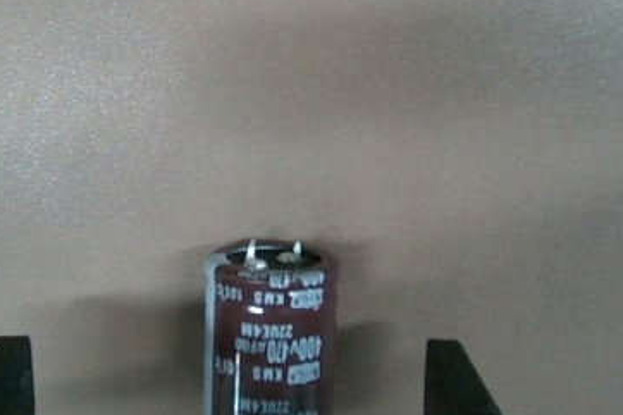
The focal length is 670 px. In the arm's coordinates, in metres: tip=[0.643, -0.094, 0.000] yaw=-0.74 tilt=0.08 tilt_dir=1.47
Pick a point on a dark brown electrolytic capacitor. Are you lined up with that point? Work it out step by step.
Dark brown electrolytic capacitor: at (269, 367)
Where the gripper would land: (228, 374)
Gap right in the image ≈ 0.011 m
Gap up in the image ≈ 0.012 m
Image right, in the arm's axes = (cos(yaw), sin(yaw)) = (cos(-0.74), sin(-0.74)) = (0.738, -0.674)
Image up, in the arm's axes = (-sin(yaw), cos(yaw)) = (0.674, 0.738)
Move = gap right * image right + gap up * image up = 0.011 * (0.738, -0.674) + 0.012 * (0.674, 0.738) = (0.016, 0.001) m
Goal = tip + move = (0.643, -0.094) + (0.016, 0.001) = (0.659, -0.093) m
Distance to move = sqrt(0.016^2 + 0.001^2) = 0.016 m
Lined up (within 0.02 m)? 0.016 < 0.02, so yes
